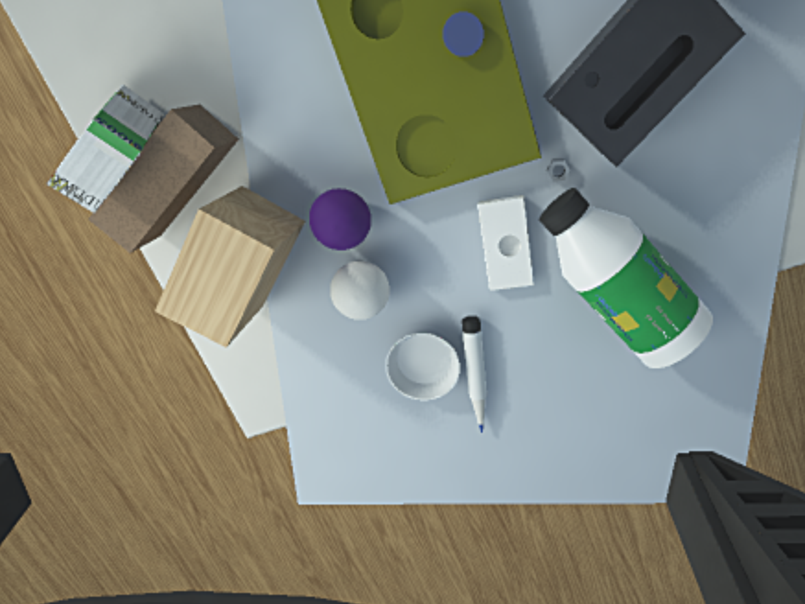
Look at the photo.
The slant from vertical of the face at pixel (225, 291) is 90 deg.
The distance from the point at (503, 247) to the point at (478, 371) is 0.09m.
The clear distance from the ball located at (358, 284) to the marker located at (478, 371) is 0.05m.
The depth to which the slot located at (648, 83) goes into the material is 0.02m.
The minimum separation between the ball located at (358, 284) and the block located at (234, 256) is 0.03m.
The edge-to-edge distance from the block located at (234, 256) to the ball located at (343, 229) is 0.01m.
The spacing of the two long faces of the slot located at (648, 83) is 0.01m.
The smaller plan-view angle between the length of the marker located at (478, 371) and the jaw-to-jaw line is 84 deg.
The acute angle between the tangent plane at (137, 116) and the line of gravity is 0 deg.
